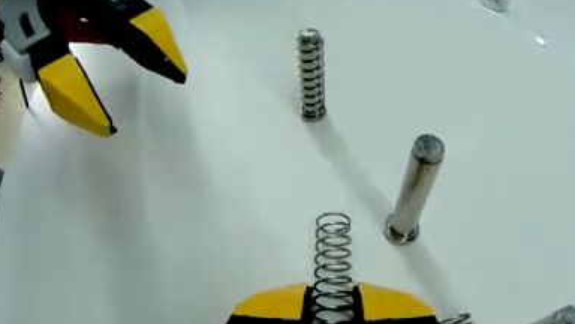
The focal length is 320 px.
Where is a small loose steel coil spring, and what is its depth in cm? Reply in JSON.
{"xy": [333, 254], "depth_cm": 13.3}
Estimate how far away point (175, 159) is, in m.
0.17
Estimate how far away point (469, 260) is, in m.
0.13
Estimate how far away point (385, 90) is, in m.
0.22
